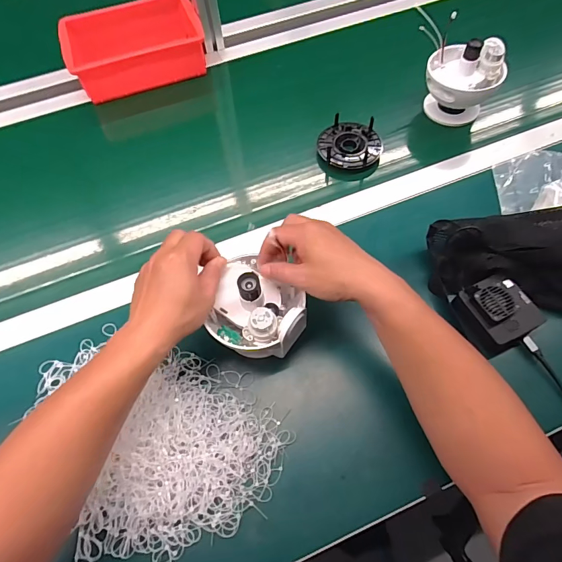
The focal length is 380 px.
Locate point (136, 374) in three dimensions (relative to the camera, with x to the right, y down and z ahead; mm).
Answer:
(-128, 83, 336)

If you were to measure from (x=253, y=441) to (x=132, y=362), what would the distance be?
167 millimetres

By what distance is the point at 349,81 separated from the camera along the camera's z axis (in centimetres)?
83.3

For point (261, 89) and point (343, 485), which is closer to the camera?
point (343, 485)

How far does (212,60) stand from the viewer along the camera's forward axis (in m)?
0.754

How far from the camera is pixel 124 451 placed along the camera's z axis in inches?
15.40

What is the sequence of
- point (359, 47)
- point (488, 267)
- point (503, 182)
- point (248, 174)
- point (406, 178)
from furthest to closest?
1. point (248, 174)
2. point (359, 47)
3. point (406, 178)
4. point (503, 182)
5. point (488, 267)

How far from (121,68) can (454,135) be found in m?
0.594

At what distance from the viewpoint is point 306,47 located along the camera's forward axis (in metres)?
0.789

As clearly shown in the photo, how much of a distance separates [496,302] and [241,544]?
1.250 ft

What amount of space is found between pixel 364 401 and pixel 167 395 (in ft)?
0.726

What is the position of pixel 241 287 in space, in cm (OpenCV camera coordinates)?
(-4.1, 0.7, 39.3)

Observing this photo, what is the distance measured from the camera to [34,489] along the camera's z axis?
0.918 ft

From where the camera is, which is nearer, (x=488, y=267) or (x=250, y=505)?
(x=250, y=505)

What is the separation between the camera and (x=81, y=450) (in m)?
0.304

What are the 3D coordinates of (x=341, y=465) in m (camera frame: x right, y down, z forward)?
(0.065, 0.198, 0.408)

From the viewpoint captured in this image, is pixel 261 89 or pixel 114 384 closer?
pixel 114 384

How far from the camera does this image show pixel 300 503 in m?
0.396

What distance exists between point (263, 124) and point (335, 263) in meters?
0.682

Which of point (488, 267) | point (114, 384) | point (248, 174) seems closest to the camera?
point (114, 384)

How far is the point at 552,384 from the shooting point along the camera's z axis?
1.427 feet

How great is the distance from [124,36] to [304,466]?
2.677 ft

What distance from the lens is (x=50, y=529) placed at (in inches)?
11.53
